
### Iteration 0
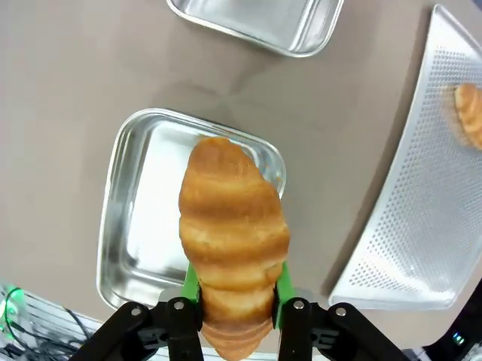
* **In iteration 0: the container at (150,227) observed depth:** 25.5 centimetres
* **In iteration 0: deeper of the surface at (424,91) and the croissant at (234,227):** the surface at (424,91)

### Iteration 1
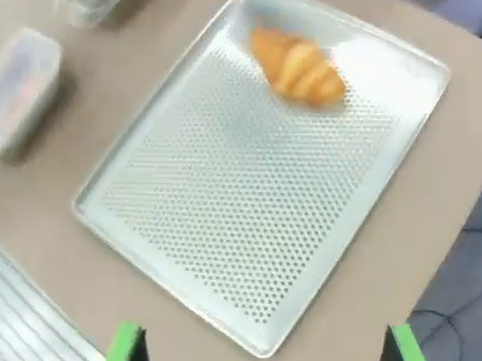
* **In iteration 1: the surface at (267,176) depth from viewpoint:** 47.8 centimetres
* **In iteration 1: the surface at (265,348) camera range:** 41.3 centimetres
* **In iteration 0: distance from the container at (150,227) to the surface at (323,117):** 19.8 centimetres
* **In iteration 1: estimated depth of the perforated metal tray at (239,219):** 46.7 centimetres
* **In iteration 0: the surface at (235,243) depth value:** 10.4 centimetres
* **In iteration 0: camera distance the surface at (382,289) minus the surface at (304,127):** 7.9 centimetres
